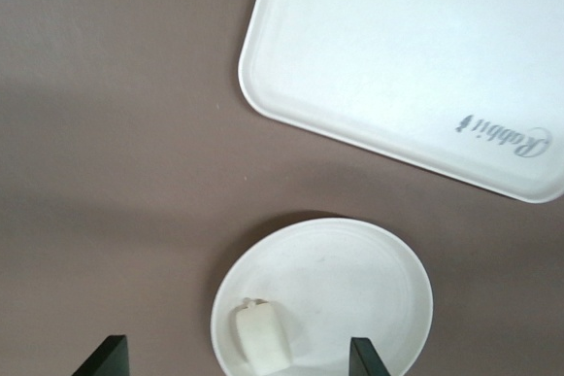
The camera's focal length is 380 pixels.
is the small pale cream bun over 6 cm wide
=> no
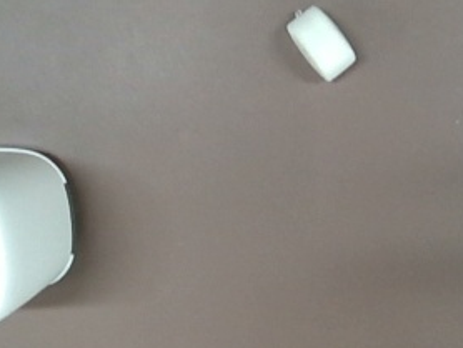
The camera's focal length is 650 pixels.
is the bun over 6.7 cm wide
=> no
